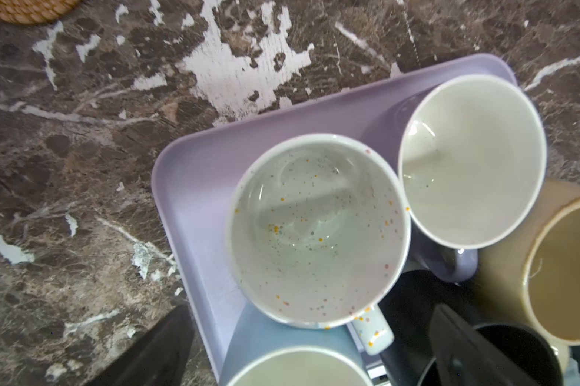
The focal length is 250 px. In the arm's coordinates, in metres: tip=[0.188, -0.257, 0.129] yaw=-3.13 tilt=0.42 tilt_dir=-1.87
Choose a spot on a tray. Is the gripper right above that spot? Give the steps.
Tray: at (201, 165)
Where the gripper would land: (288, 236)
Offset right in the picture ≈ -0.068 m
Offset up in the picture ≈ 0.053 m
Picture right, in the arm's axes = (cos(yaw), sin(yaw)) = (cos(-3.13), sin(-3.13)) = (-1.000, -0.012)
Picture up, in the arm's axes = (-sin(yaw), cos(yaw)) = (0.012, -1.000)
Move = offset right × picture right + offset up × picture up = -0.068 × (-1.000, -0.012) + 0.053 × (0.012, -1.000) = (0.069, -0.052) m
New position = tip + move = (0.188, -0.257) + (0.069, -0.052) = (0.257, -0.309) m
Length of the move = √(0.069² + (-0.052)²) = 0.086 m
Lined up (within 0.02 m)? 0.086 ≥ 0.02, so no
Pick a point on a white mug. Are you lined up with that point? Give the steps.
White mug: at (319, 218)
Where the gripper would land: (288, 236)
Offset right in the picture ≈ 0.024 m
Offset up in the picture ≈ 0.014 m
Picture right, in the arm's axes = (cos(yaw), sin(yaw)) = (cos(-3.13), sin(-3.13)) = (-1.000, -0.012)
Picture up, in the arm's axes = (-sin(yaw), cos(yaw)) = (0.012, -1.000)
Move = offset right × picture right + offset up × picture up = 0.024 × (-1.000, -0.012) + 0.014 × (0.012, -1.000) = (-0.024, -0.014) m
New position = tip + move = (0.188, -0.257) + (-0.024, -0.014) = (0.164, -0.271) m
Length of the move = √((-0.024)² + (-0.014)²) = 0.028 m
Lined up (within 0.02 m)? 0.028 ≥ 0.02, so no
